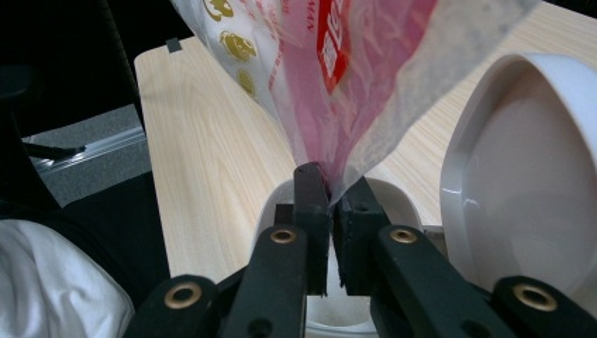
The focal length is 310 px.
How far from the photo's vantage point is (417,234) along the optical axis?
2.90 inches

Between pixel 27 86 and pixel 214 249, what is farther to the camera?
pixel 27 86

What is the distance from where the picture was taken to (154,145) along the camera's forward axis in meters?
0.347

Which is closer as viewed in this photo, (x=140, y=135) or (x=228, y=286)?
(x=228, y=286)

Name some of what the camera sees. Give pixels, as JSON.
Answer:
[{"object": "bag", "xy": [338, 69]}, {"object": "raised white lid", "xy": [535, 175]}]

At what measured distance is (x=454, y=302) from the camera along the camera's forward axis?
53mm

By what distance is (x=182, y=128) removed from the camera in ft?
1.180

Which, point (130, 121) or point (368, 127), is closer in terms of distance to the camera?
point (368, 127)

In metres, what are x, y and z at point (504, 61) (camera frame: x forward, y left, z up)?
(0.092, -0.063, 0.033)

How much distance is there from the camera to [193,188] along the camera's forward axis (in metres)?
0.298

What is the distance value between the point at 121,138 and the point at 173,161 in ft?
3.831

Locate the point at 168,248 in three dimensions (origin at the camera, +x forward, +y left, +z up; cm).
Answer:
(25.9, 11.0, -6.8)

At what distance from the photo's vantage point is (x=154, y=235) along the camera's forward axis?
36.4 centimetres

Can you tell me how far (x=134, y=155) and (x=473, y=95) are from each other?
4.396ft

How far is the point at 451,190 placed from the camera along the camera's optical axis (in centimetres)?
13.1

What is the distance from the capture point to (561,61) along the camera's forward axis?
7.5 cm

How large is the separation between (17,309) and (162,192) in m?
0.137

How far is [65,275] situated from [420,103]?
0.345 m
